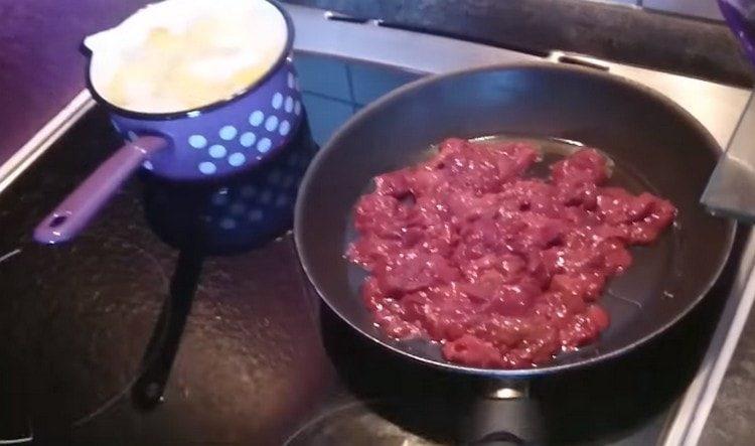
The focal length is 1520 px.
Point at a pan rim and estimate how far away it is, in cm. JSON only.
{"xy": [481, 70], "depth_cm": 104.2}
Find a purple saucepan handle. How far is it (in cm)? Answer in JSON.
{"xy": [96, 190], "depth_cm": 96.3}
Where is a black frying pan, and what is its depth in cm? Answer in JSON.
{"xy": [527, 113], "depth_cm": 105.4}
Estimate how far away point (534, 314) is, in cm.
92.2
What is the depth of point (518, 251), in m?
0.957
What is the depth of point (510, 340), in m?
0.904
